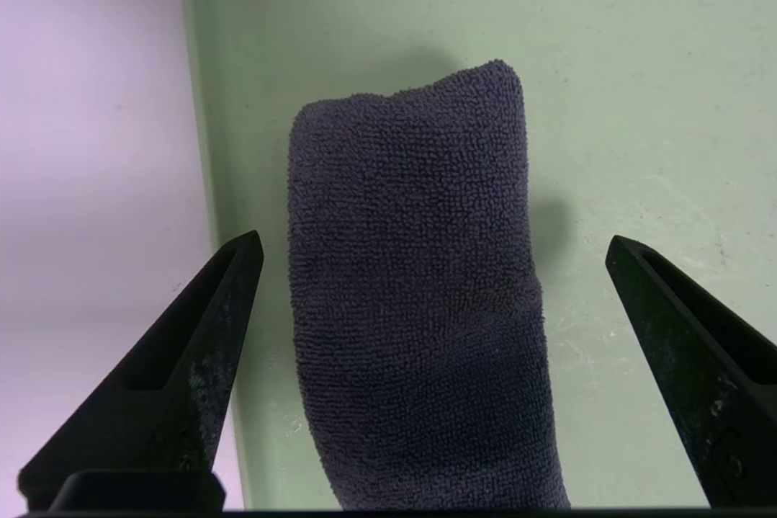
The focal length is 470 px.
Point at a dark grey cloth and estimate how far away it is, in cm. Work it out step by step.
Location: (422, 361)
Endpoints: (294, 310), (538, 283)
Size in pixels = sqrt((538 - 294)^2 + (310 - 283)^2) = 245 px
True size: about 6.1 cm
Depth = focal length * true size / size in pixels = 470 * 6.1 / 245 = 11.7 cm
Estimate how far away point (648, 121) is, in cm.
14.1
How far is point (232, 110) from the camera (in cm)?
14.7
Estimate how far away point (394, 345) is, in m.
0.108
